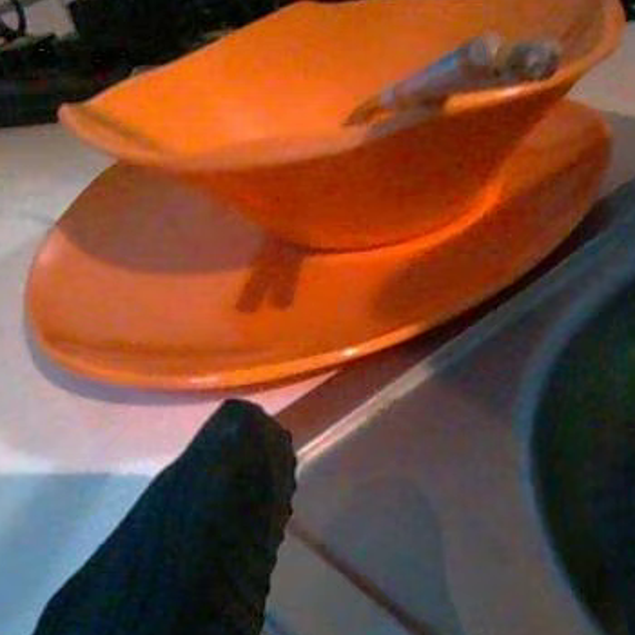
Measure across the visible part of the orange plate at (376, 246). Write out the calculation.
Actual size ≈ 20.1 cm
Edge pixels: (26, 297), (579, 218)
Apparent size = √((579 − 26)² + (297 − 218)²) = 559 px
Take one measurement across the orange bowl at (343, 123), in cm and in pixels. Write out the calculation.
Actual size ≈ 14.0 cm
Edge pixels: (98, 147), (553, 103)
Apparent size = √((553 − 98)² + (147 − 103)²) = 457 px
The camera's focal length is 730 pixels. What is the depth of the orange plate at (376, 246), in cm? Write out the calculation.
Distance from the camera = focal length × actual size ÷ apparent size = 730 × 20.1 ÷ 559 = 26.2 cm
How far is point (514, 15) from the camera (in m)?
0.29
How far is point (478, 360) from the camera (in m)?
0.21
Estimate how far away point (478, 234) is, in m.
0.26
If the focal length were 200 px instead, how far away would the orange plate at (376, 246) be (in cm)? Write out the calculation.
Distance from the camera = focal length × actual size ÷ apparent size = 200 × 20.1 ÷ 559 = 7.2 cm
